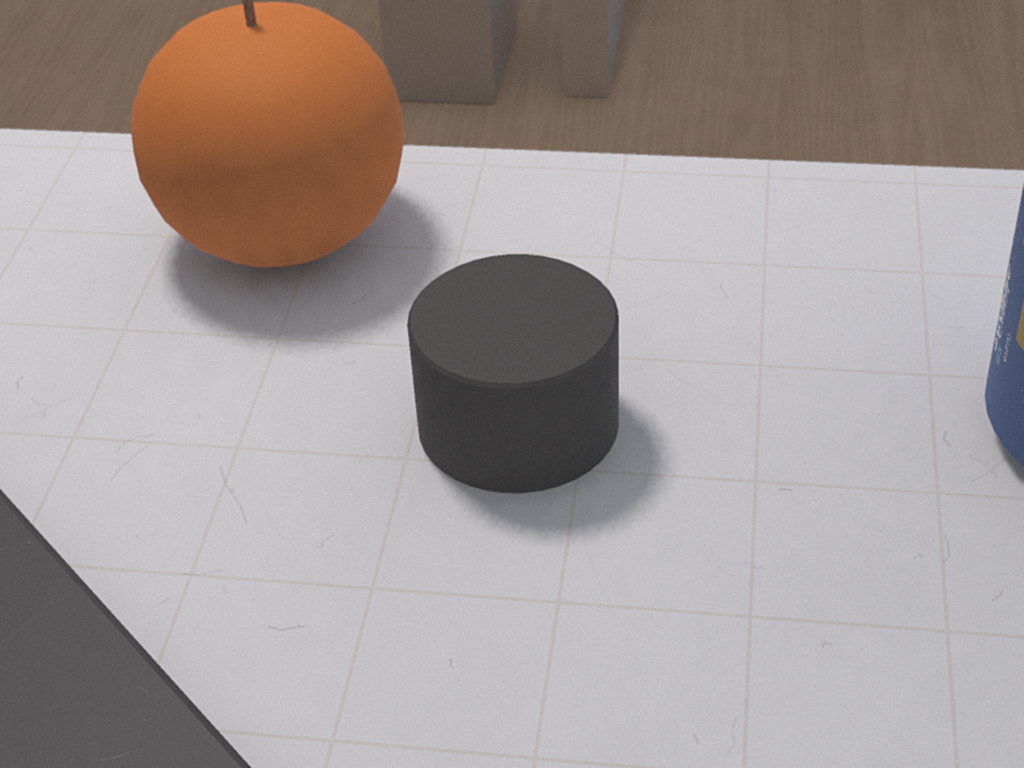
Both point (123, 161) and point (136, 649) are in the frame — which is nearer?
point (136, 649)

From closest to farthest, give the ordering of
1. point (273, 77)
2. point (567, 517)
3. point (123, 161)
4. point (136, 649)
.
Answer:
point (136, 649)
point (567, 517)
point (273, 77)
point (123, 161)

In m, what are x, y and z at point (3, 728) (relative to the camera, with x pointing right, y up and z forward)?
(-0.093, -0.063, 0.314)

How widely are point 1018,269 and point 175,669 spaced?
0.611ft

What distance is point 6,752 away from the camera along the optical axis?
310 millimetres

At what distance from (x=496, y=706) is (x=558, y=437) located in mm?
62

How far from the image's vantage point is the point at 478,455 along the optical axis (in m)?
0.364

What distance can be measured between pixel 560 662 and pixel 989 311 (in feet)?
0.484

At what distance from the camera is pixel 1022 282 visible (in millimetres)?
344

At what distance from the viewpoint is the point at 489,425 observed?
357 mm

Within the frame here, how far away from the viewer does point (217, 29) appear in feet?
1.329

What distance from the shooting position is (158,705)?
31.6 cm

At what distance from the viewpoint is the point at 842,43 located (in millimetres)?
2008

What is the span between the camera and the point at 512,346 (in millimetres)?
359

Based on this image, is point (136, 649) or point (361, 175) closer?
point (136, 649)

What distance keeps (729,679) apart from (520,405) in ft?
0.229

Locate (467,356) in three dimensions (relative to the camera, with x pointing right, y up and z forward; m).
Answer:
(-0.009, 0.006, 0.357)

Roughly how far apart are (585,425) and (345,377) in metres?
0.067

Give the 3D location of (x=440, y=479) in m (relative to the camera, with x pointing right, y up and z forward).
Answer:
(-0.016, -0.021, 0.375)

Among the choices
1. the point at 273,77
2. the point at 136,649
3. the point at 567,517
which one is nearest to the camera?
the point at 136,649

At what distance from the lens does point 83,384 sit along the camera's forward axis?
40.4 cm

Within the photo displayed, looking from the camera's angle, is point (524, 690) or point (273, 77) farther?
point (273, 77)

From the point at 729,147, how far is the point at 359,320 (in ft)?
4.862
